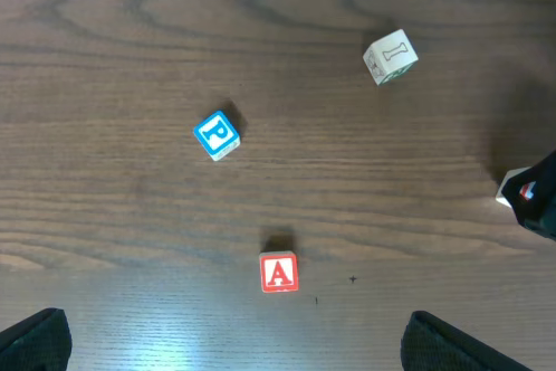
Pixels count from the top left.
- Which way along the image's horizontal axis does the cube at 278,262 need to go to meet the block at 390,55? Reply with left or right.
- right
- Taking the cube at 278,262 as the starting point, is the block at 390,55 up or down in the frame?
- up
